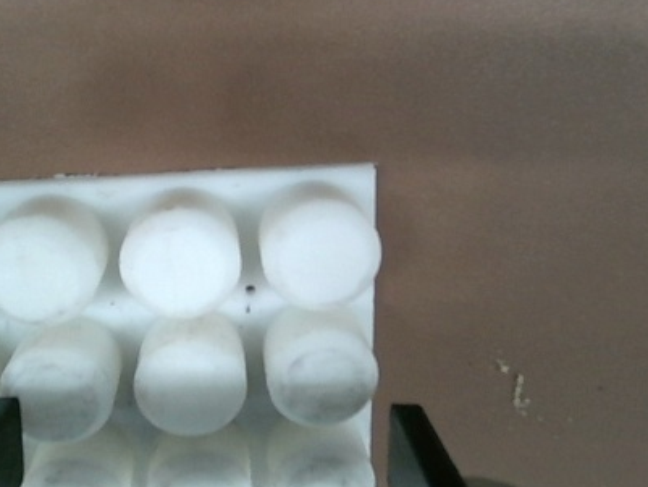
Ranking point x=369, y=322 and point x=283, y=222 by depth, the farther comes out as point x=369, y=322.
The distance from point x=563, y=143 to point x=485, y=353 is 2.4 in.
In camera coordinates, point x=183, y=81 has a depth of 5.7 in.
In the depth comparison of point x=485, y=353 and point x=306, y=382, the closer one is point x=306, y=382.
Taking depth into account, point x=306, y=382 and point x=369, y=322 are 1.0 in apart.
